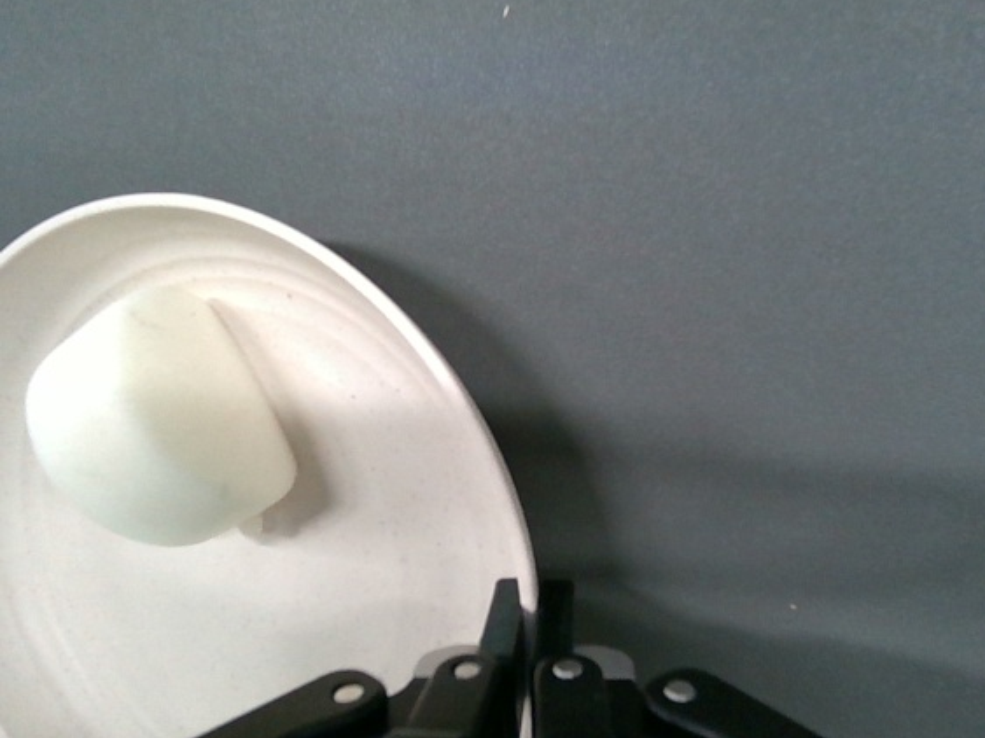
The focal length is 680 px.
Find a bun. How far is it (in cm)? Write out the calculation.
Position in the image: (158, 415)
Edge pixels: (93, 319), (211, 535)
Apparent size = sqrt((211 - 93)**2 + (535 - 319)**2) = 246 px
True size ~ 5.9 cm
Distance from the camera = focal length * true size / apparent size = 680 * 5.9 / 246 = 16.3 cm
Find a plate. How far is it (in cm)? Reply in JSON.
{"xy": [385, 563], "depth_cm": 17.8}
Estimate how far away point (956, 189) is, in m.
0.136
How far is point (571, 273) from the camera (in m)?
0.161
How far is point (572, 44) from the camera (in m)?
0.152
